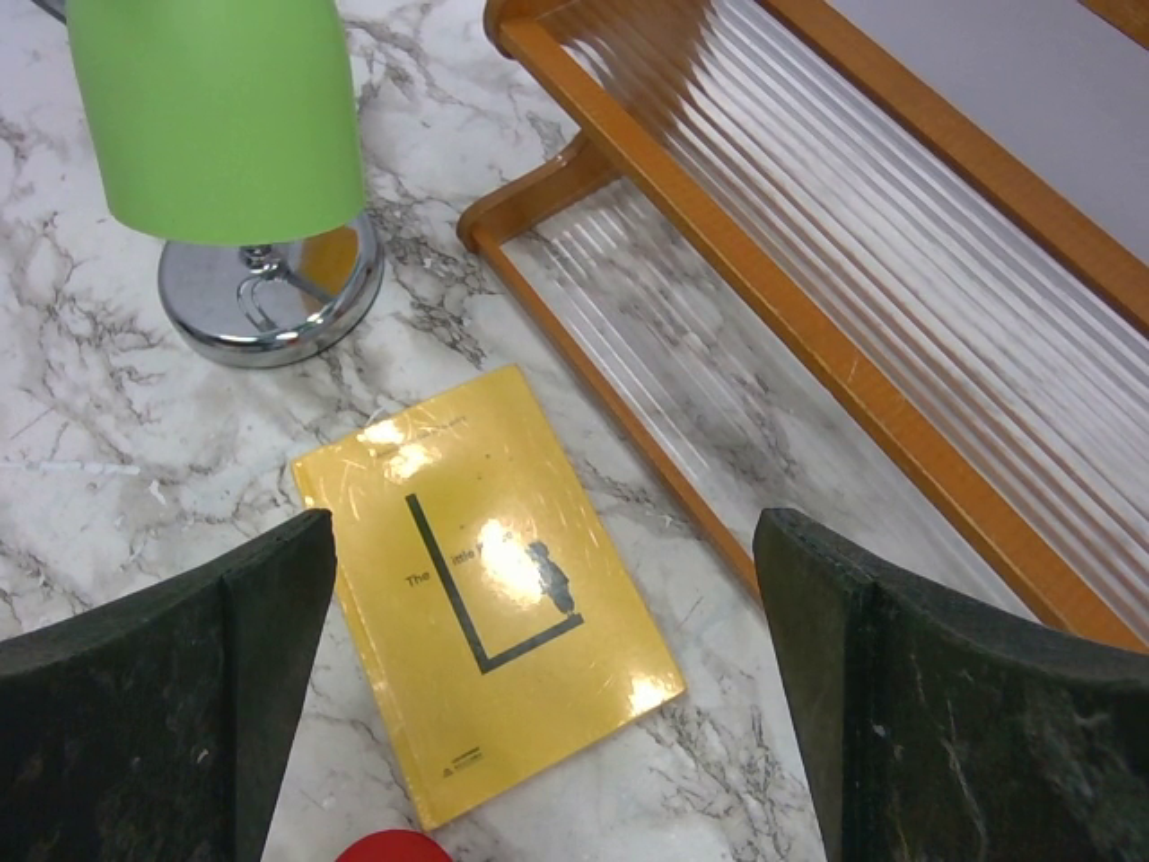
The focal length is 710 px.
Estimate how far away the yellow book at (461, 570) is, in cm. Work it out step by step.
Physical span ≈ 21.1 cm
Endpoints: (387, 421), (556, 760)
Span in pixels = √((556 - 387)² + (760 - 421)²) = 379 px
Depth = focal length · physical span / span in pixels = 710 · 21.1 / 379 = 39.5 cm
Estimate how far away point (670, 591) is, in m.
0.398
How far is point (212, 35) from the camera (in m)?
0.187
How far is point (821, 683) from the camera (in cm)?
11.2
